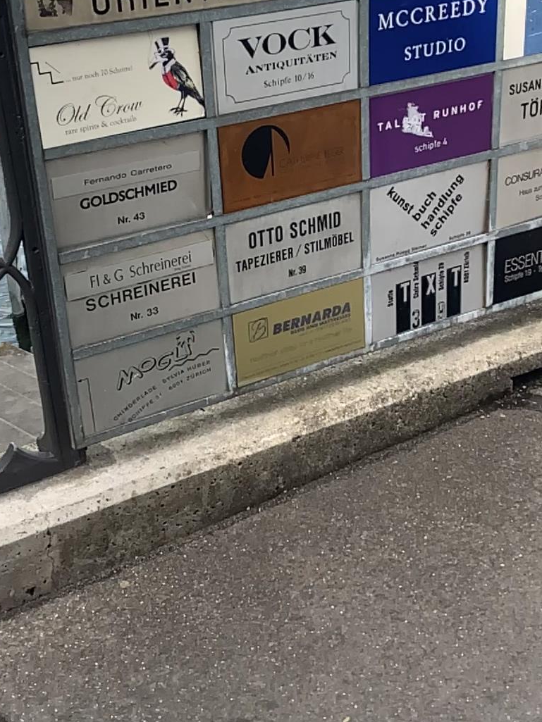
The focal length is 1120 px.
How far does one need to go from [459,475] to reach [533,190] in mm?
709

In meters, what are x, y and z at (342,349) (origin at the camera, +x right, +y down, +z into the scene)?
(0.16, -0.03, 2.53)

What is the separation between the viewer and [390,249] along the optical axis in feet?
8.15

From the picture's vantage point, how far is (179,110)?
2098 mm

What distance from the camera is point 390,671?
6.61 feet

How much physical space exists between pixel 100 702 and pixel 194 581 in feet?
1.11

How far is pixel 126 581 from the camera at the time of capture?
2277 mm

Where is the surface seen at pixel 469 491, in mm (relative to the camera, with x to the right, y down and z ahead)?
(428, 280, 2431)

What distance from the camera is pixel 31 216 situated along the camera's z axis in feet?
6.76

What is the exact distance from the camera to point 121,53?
1994 mm

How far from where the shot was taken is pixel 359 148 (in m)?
2.33

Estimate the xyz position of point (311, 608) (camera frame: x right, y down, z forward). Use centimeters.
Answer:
(8, 47, 217)

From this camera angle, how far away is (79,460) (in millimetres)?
2325

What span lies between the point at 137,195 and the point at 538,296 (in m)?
1.15

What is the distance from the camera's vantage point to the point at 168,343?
7.53 ft
